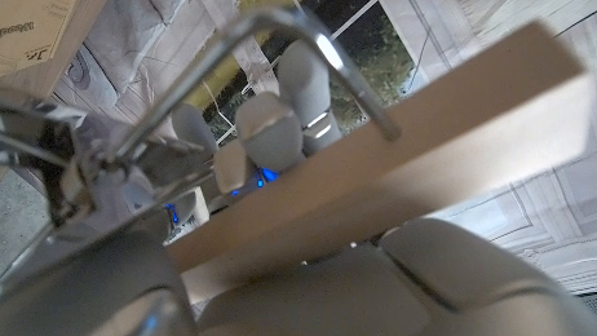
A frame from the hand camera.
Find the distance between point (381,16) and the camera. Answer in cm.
I'd estimate 36.4 centimetres.
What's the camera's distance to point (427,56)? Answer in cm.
37.2 centimetres, roughly.
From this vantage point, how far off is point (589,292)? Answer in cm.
56.3 centimetres or so.
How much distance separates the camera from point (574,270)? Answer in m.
Close to 0.551 metres.
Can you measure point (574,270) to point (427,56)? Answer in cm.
Approximately 45.2 centimetres.
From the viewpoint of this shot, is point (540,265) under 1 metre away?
yep
